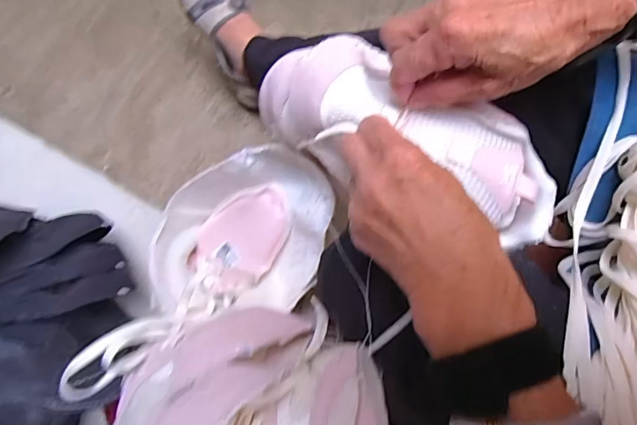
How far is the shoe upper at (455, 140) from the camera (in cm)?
32.8
